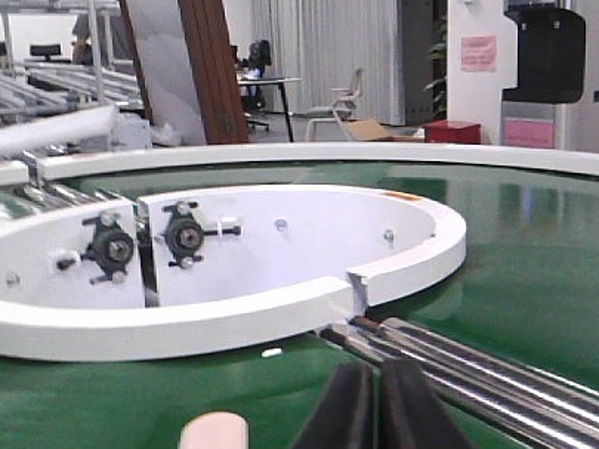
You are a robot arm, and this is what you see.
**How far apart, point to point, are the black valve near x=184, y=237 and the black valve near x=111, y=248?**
0.117 m

